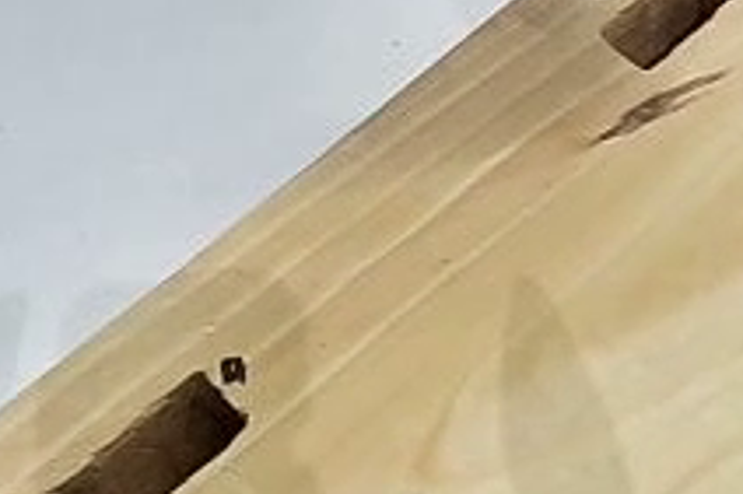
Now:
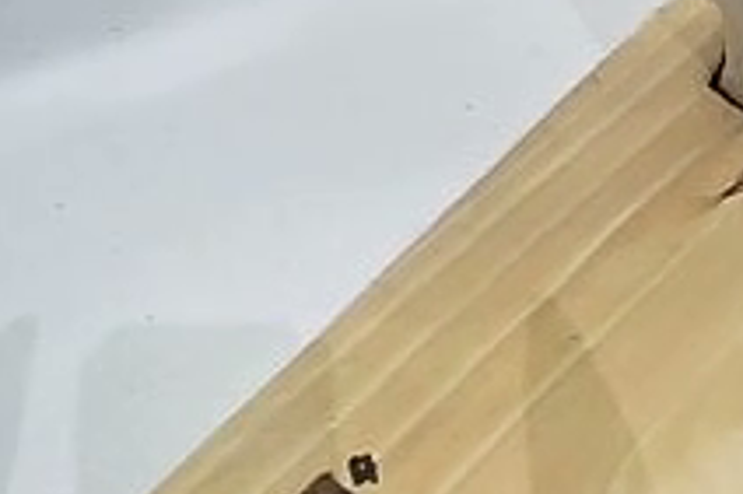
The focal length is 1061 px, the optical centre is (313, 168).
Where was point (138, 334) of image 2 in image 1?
[68, 250]
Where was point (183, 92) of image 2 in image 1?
[120, 23]
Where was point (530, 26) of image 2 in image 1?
out of view
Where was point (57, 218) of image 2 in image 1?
out of view
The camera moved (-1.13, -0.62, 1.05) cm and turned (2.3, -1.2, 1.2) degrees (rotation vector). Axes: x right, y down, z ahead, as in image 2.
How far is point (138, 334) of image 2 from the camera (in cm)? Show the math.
Same point in image 1: (68, 250)
Lens distortion: small
Without the rotation = (68, 250) rotated by (-2.3, 1.2, -1.2) degrees = (93, 297)
Parallax in x = 93 - 138 = -45 px
Pixels from centre = 93 - 313 = -220 px
Depth = (focal length * move right - pixels from centre * move ahead) / parallax = (1061 * (-1.13) - (-220) * 1.05) / (-45) = (-1198.93 - (-231)) / (-45) = -967.93 / (-45) = 21.5 cm
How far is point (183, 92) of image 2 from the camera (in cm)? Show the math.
Same point in image 1: (120, 23)
Lens distortion: small
Without the rotation = (120, 23) rotated by (-2.3, 1.2, -1.2) degrees = (141, 70)
Parallax in x = 141 - 183 = -42 px
Pixels from centre = 141 - 313 = -172 px
Depth = (focal length * move right - pixels from centre * move ahead) / parallax = (1061 * (-1.13) - (-172) * 1.05) / (-42) = (-1198.93 - (-180.6)) / (-42) = -1018.33 / (-42) = 24.2 cm
